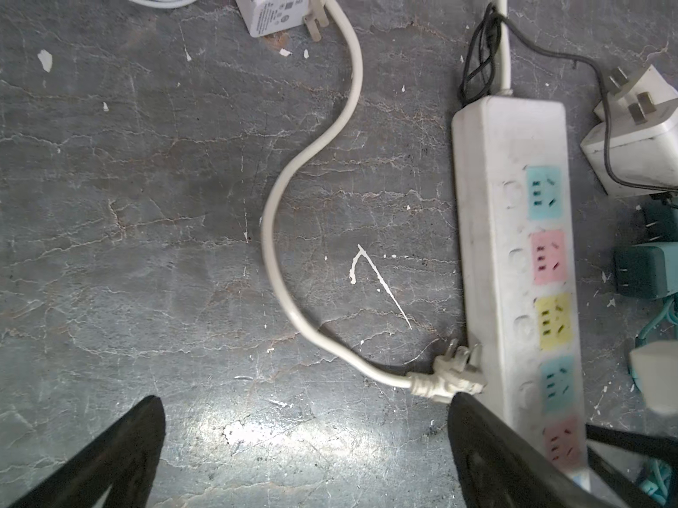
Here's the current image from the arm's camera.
Q1. Rotating the picture 90 degrees counterclockwise, which would sit farther right, the white plug @ (449, 380) or the white power strip @ (495, 227)?
A1. the white plug

Q2. In Hebrew reading order, which of the white plug @ (449, 380) or the white adapter @ (650, 144) would be read last?
A2. the white plug

Q3. Would the NumPy slice img[:, img.shape[1] // 2:] include the white plug @ (449, 380)?
A3. yes

Q4. If I stand where the camera is, which way do I move my hand to go from the white power strip @ (495, 227) to the white adapter @ (650, 144), right or left?
A4. right

